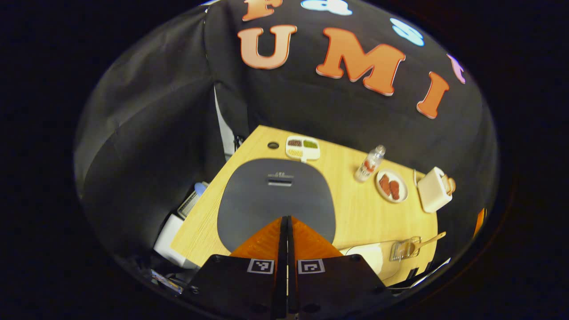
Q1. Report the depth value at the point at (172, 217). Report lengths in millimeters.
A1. Roughly 683 mm.

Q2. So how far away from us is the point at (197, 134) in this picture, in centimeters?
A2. Roughly 80.3 cm.

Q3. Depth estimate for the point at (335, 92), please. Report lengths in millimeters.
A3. Roughly 520 mm.

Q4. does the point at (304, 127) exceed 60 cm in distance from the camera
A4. Yes.

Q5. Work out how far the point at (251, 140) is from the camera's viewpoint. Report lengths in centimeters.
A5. Roughly 70.1 cm.

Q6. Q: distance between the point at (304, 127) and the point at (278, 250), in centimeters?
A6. Roughly 70.0 cm.

